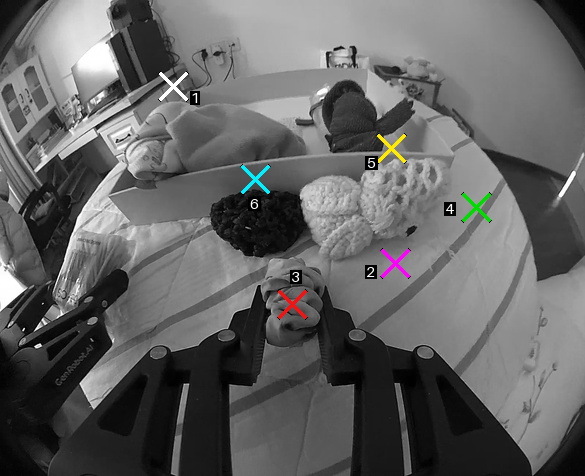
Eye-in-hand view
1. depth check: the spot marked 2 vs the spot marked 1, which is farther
spot marked 1
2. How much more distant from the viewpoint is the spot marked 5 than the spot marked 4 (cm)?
5.3
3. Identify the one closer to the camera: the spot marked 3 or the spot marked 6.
spot marked 3
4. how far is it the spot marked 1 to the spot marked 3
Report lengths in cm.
132.2
